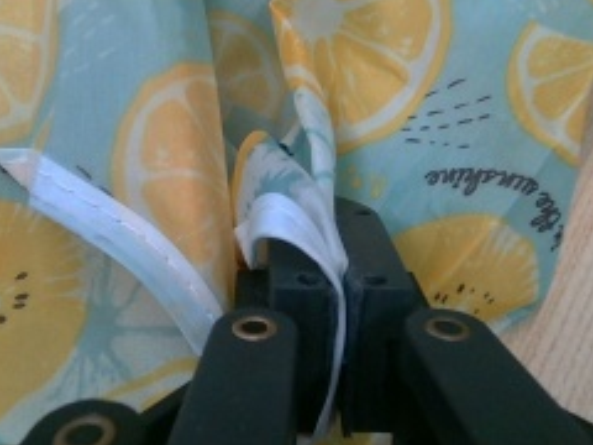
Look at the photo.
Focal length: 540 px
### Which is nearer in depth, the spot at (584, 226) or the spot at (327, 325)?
The spot at (327, 325), by the look of it.

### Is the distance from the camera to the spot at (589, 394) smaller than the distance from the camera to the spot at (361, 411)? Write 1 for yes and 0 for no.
0

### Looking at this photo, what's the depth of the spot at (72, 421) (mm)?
It's 58 millimetres away.

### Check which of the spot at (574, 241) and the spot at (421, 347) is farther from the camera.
The spot at (574, 241) is the more distant one.

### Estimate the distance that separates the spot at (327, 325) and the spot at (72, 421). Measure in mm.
About 38 millimetres.

